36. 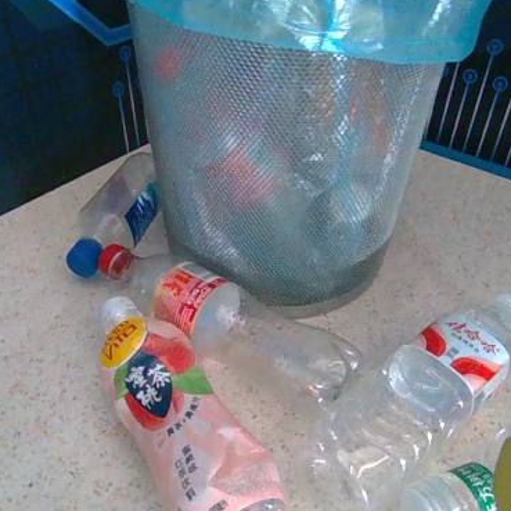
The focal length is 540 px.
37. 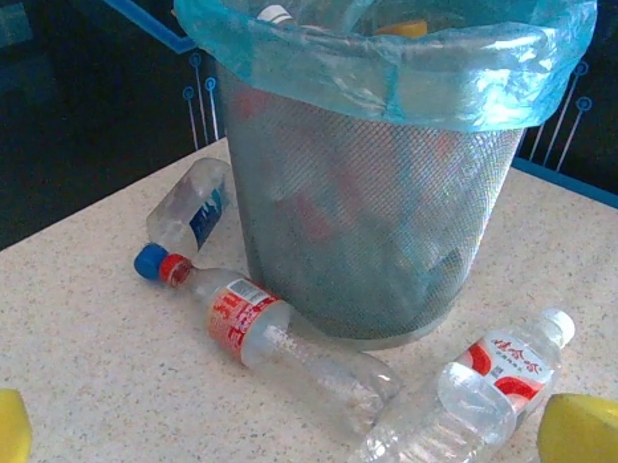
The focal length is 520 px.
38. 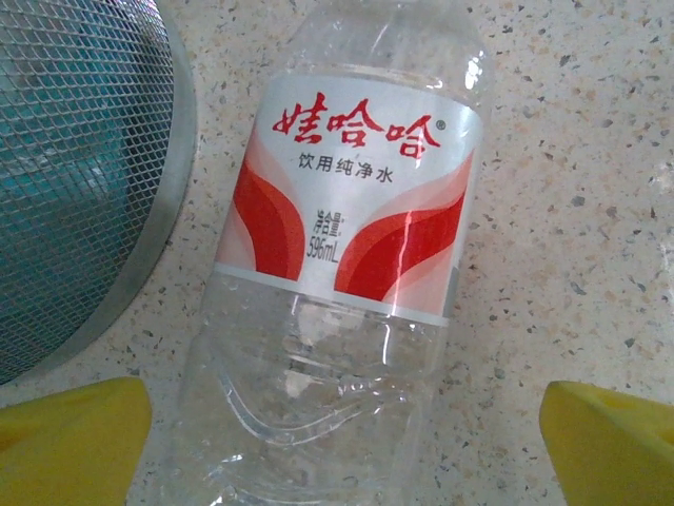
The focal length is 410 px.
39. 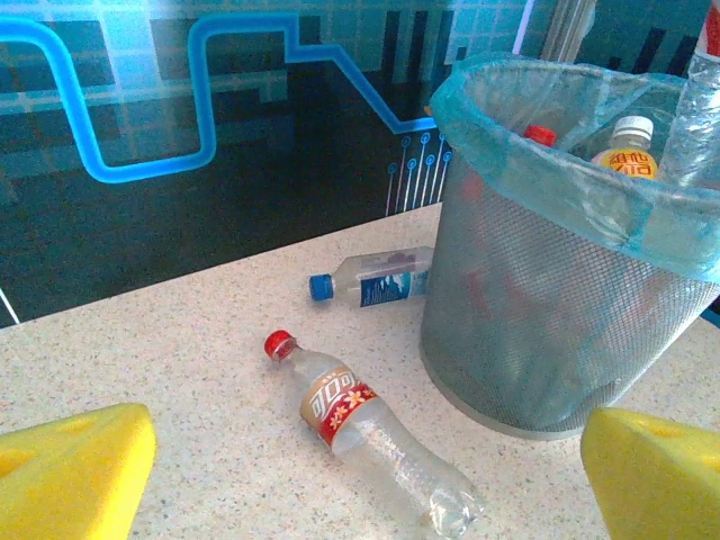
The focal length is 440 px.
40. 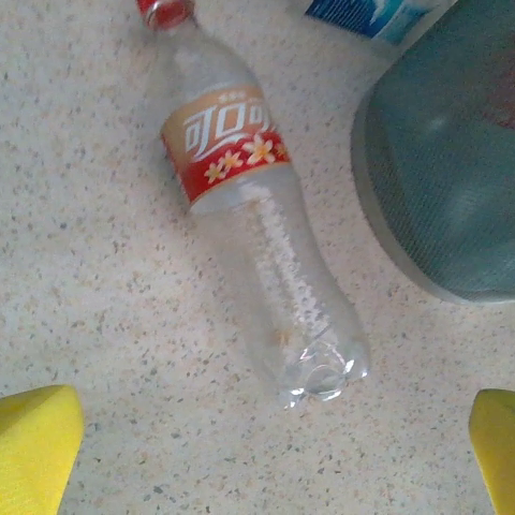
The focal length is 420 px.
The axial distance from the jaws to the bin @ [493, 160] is 16 cm.
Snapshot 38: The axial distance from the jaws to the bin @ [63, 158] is 5 cm.
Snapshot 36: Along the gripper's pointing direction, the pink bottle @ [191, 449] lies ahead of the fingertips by 16 cm.
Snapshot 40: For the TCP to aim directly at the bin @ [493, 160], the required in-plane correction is 12 cm right and 2 cm up.
